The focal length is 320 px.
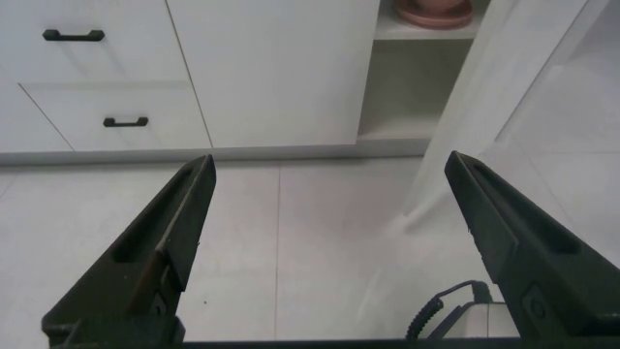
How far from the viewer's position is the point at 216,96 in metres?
0.728

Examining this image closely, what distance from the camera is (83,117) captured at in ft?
2.463

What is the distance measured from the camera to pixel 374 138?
87.8 cm

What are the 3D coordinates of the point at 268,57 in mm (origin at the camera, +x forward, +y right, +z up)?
(662, -83, 257)

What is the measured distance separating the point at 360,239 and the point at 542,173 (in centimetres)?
67.9

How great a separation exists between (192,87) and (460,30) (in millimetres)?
591

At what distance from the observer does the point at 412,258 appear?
78.8 centimetres

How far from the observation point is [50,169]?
0.926 m

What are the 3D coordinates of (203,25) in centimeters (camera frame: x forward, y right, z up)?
(60.1, -20.0, 29.6)

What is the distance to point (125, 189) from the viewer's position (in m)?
0.891

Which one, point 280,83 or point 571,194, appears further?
point 571,194

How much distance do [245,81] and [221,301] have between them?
1.625 feet

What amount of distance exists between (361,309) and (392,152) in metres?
0.488

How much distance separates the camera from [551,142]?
1.104 metres

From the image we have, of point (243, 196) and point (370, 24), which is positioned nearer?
point (370, 24)

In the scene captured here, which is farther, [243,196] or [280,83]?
[243,196]

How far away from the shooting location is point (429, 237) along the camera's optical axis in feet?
2.711
